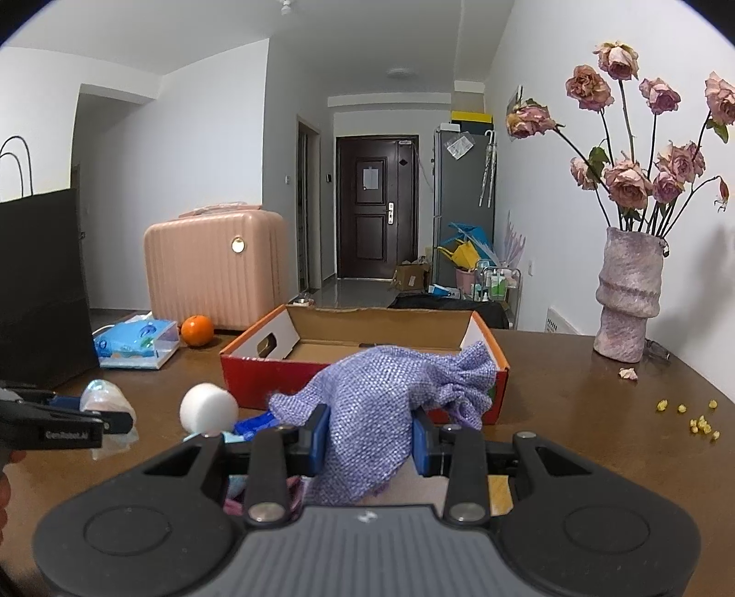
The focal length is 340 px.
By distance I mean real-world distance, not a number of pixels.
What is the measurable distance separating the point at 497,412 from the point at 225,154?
3107 millimetres

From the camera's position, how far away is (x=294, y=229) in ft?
11.507

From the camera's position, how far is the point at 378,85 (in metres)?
3.518

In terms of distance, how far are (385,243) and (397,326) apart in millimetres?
4439

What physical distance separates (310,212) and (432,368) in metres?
4.133

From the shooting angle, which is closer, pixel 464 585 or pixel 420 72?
pixel 464 585

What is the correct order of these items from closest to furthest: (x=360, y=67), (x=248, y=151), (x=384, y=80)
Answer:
(x=248, y=151) < (x=360, y=67) < (x=384, y=80)

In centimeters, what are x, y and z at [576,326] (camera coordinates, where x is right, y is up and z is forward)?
(81.8, 2.3, 117.2)

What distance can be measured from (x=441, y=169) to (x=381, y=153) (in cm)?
199.2

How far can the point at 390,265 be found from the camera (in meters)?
4.927

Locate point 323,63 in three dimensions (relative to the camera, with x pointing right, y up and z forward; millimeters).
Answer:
(-485, 2900, 2822)

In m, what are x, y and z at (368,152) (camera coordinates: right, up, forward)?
(-0.007, 2.557, 4.409)

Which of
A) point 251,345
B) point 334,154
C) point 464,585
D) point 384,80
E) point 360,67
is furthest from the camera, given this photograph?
point 334,154

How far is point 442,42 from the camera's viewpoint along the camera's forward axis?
2.238 metres

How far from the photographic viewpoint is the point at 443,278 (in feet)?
10.244

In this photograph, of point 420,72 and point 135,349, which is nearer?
point 135,349

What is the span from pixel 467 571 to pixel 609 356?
0.655 metres

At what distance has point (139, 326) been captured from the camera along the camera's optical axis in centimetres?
50.7

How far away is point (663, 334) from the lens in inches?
23.50

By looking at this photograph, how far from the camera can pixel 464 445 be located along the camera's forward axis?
0.281 feet

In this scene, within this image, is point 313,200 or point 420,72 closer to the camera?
point 420,72

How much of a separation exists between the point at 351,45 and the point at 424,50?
71.1cm

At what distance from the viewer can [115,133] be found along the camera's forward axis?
258.1 centimetres
